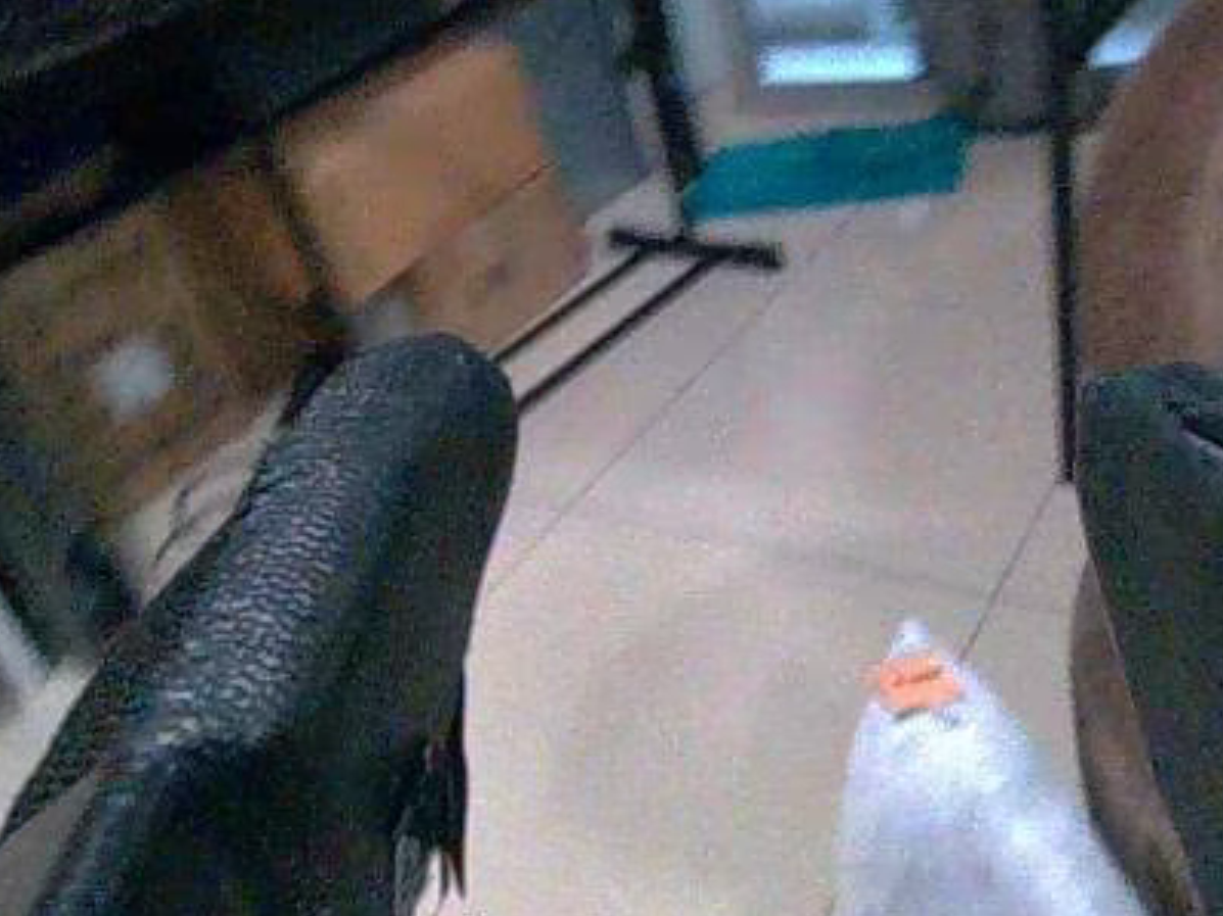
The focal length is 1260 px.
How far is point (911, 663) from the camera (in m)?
0.715
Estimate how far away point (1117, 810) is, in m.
0.635
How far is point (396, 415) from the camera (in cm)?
8.3
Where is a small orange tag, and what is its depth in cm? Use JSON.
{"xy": [911, 684], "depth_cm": 70.0}
